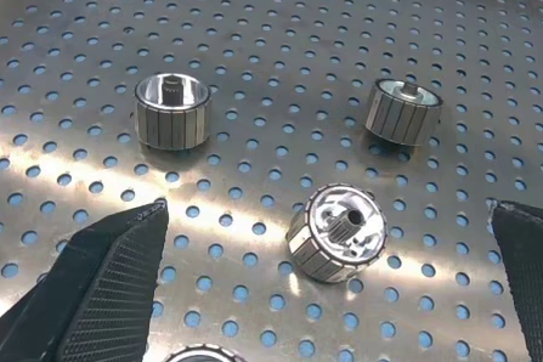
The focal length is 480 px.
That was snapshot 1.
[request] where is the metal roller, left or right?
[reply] Right.
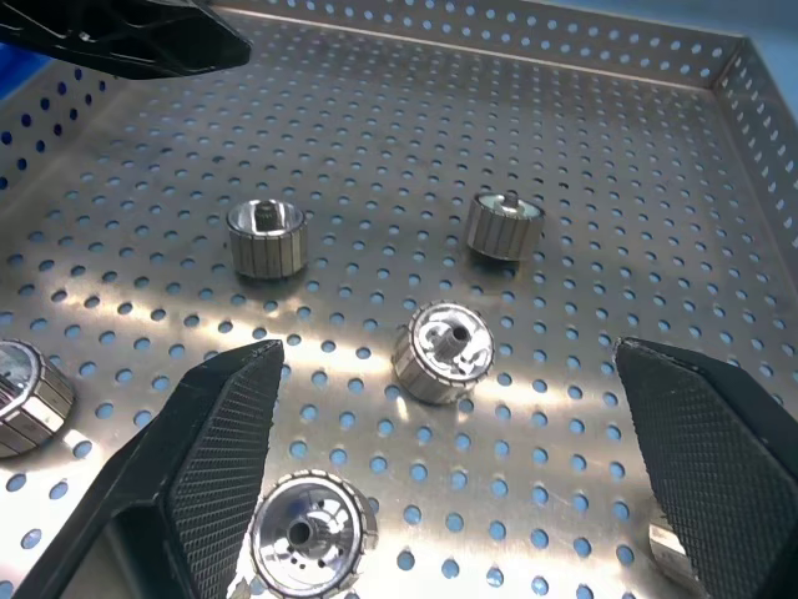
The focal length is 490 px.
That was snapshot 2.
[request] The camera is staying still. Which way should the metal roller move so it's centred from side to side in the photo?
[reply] Right.
